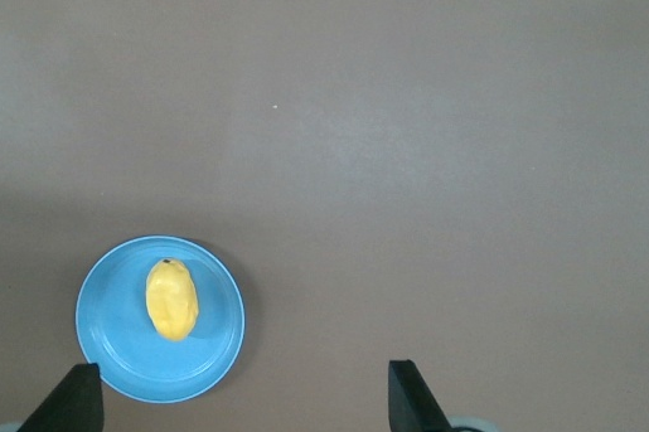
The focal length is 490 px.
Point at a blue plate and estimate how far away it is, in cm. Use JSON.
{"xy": [153, 368], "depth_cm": 57.9}
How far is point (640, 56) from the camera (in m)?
0.566
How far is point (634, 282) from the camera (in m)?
0.574
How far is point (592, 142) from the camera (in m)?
0.570
